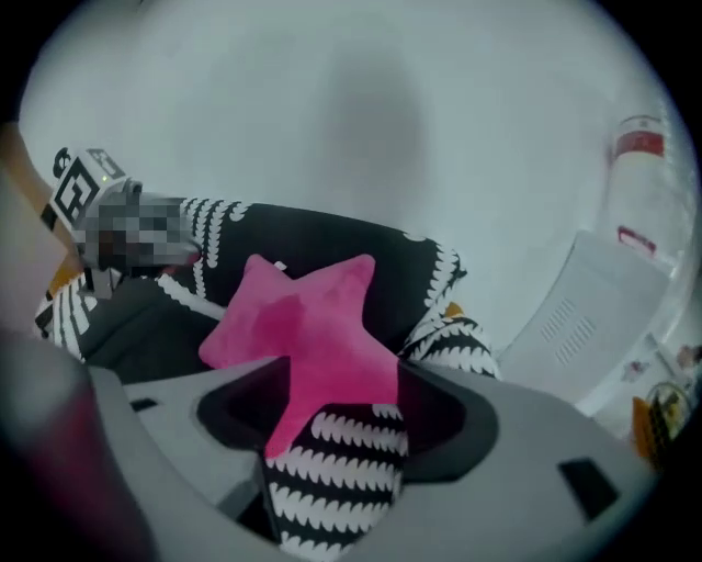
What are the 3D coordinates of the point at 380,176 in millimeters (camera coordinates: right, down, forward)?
(80, -233, 339)

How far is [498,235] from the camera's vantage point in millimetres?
324

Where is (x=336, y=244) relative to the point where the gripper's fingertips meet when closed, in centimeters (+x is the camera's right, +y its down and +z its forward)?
(-0.9, -12.1, 21.1)

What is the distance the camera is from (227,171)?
383 millimetres

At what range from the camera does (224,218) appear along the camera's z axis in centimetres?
34.0

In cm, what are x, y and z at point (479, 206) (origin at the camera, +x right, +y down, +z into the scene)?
(32.2, -17.2, 31.6)

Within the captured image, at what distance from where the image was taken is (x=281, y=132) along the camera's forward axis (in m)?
0.336

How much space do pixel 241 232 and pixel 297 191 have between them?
0.164 meters

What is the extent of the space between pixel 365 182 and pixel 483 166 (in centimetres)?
29.6

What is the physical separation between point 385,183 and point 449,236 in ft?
0.628

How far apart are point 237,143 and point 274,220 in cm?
31.7

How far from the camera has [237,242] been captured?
13.39 inches

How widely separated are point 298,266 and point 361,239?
133mm

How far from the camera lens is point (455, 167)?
30.1 cm

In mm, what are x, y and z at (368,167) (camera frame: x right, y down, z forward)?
(54, -254, 337)

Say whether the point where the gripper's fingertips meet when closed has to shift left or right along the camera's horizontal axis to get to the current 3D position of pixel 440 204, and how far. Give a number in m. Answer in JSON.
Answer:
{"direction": "right", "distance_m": 0.226}

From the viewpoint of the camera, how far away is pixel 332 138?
12.92 inches

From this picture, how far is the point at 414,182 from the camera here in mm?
330

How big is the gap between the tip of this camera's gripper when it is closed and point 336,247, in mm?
240

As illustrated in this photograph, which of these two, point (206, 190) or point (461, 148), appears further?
point (206, 190)

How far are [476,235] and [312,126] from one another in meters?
0.482

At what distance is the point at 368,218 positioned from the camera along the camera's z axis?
1.209ft
